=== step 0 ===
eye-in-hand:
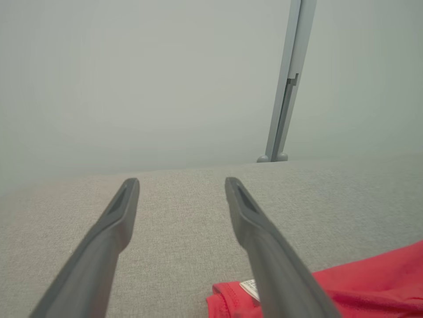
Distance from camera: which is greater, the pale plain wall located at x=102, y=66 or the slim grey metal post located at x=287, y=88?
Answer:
slim grey metal post
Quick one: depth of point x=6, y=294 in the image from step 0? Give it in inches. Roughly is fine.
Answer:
7
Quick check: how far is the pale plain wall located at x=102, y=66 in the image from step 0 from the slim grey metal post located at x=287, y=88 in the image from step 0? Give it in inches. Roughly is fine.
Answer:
22
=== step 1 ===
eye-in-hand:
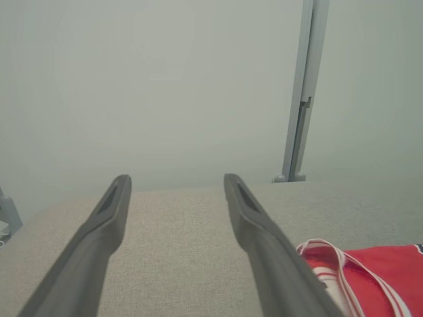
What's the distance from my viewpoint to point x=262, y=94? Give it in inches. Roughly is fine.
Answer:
29
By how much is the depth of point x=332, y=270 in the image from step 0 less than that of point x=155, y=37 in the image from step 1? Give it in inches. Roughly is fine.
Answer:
16
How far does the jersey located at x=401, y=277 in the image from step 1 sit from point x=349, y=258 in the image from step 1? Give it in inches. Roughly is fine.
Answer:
2
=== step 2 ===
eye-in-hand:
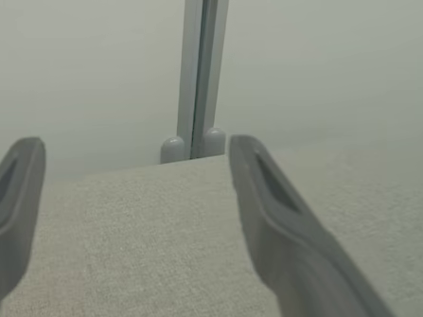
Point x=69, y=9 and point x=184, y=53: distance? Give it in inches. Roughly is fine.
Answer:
7
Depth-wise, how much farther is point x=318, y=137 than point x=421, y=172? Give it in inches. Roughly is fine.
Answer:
17
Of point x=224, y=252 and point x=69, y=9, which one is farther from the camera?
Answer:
point x=69, y=9
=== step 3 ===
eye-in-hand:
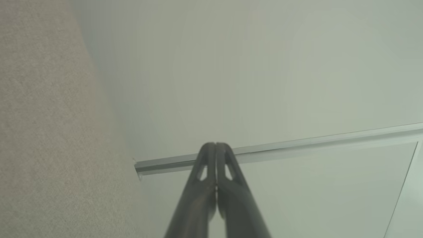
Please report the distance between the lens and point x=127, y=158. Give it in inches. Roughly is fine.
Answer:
17
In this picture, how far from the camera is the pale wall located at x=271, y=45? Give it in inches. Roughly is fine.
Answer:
25
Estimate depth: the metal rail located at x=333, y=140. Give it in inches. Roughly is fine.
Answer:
31
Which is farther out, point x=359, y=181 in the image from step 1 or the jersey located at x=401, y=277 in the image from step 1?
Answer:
point x=359, y=181 in the image from step 1
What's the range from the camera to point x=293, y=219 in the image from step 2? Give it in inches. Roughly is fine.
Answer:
3
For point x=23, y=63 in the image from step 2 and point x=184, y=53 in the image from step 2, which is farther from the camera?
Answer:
point x=184, y=53 in the image from step 2
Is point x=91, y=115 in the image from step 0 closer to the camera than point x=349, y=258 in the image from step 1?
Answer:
No.
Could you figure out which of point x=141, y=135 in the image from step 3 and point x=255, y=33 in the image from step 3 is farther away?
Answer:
point x=141, y=135 in the image from step 3
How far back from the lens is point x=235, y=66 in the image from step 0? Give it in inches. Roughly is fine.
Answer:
25
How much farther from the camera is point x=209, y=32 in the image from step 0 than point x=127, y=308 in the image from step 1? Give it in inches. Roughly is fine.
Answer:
13
